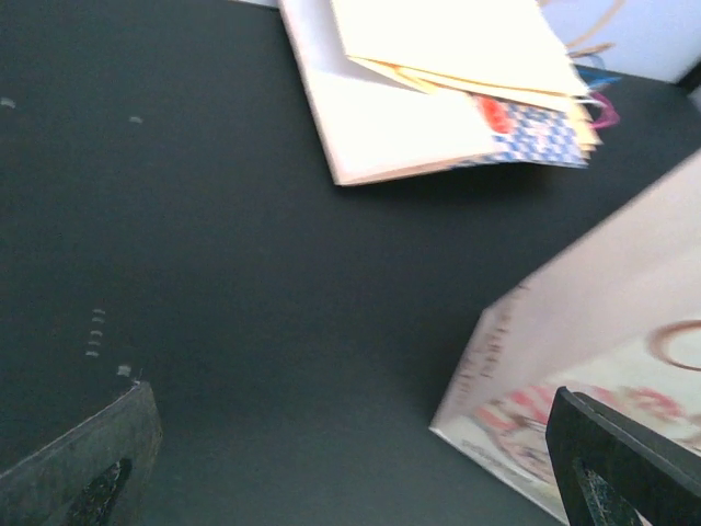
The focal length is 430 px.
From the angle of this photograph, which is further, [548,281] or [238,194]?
[238,194]

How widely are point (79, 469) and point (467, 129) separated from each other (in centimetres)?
38.4

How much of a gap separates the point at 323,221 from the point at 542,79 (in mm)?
276

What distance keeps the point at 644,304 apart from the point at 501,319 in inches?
5.52

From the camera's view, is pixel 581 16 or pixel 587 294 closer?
pixel 587 294

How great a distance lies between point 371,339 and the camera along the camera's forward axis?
0.303m

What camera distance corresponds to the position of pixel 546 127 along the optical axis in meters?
0.442

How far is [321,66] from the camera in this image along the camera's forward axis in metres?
0.408

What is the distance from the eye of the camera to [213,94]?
1.245ft

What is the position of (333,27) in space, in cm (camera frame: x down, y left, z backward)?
(-23.9, 1.8, -42.7)

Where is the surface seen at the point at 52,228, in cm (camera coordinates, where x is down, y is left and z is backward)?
(-2.5, 19.4, -27.5)

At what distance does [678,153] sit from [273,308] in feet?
2.002

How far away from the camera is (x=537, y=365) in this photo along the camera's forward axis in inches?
7.83

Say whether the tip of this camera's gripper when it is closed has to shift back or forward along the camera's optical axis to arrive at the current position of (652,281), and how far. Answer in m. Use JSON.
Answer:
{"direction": "forward", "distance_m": 0.061}

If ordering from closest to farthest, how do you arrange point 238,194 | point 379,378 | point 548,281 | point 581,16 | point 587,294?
1. point 587,294
2. point 548,281
3. point 379,378
4. point 238,194
5. point 581,16

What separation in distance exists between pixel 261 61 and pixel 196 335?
0.290 m

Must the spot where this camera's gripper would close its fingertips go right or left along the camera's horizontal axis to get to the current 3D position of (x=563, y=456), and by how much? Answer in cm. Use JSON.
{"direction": "right", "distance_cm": 4.4}

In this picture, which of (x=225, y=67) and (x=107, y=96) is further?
(x=225, y=67)

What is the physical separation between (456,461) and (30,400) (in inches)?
9.84

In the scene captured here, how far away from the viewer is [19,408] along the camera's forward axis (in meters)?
0.222

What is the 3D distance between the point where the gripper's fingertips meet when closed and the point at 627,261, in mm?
151

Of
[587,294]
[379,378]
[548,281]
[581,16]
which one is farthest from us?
[581,16]

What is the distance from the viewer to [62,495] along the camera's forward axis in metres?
0.066

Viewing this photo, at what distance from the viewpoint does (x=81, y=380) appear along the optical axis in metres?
0.236

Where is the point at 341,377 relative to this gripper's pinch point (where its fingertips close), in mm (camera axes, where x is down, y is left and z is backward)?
(40, 7, -187)

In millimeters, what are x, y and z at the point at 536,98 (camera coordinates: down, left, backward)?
(-171, -188, -432)

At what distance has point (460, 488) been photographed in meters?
0.269
